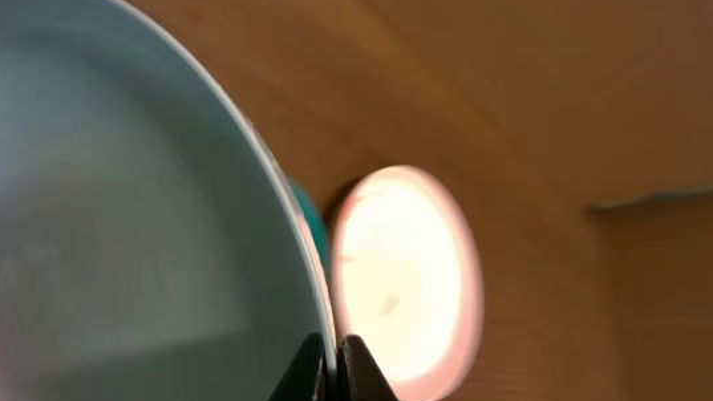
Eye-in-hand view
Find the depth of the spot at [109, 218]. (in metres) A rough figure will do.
0.11

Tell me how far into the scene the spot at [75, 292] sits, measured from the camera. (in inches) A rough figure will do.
5

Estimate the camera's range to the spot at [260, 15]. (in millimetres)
322

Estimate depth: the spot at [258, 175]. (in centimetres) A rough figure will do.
10

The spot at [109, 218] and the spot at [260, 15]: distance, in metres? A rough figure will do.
0.25

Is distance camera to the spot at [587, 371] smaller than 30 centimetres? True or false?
False.

